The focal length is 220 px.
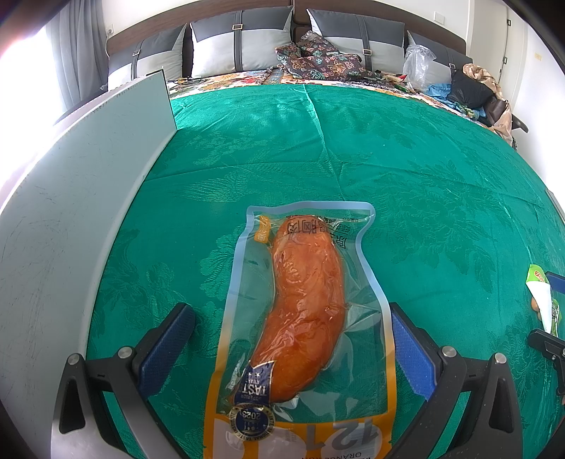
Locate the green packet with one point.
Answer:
(542, 300)

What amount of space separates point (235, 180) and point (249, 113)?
16.5 cm

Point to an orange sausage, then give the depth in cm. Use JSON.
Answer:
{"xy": [304, 318], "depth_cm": 9.2}

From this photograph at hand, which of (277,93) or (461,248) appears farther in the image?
(277,93)

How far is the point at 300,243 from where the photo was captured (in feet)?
0.38

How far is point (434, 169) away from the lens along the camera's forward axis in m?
0.20

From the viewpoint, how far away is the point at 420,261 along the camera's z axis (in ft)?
0.42

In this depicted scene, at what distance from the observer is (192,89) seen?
2.273 ft

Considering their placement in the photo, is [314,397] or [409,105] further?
[409,105]

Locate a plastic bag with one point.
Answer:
(418, 65)

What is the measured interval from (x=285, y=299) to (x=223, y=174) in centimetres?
13.3

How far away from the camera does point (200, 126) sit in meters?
0.26

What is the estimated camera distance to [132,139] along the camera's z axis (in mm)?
172

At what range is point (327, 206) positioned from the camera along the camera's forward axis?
13.3 centimetres

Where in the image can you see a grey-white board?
[70, 219]

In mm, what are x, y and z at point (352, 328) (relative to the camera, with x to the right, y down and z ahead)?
(35, 44, 102)

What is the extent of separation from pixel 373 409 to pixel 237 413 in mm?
63

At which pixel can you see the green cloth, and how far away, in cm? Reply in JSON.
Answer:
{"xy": [353, 159], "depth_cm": 19.7}

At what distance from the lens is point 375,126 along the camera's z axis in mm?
253

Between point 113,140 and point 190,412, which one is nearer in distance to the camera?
point 190,412

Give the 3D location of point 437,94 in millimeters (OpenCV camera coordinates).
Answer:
(870, -844, 788)

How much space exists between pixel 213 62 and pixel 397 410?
132.7 centimetres
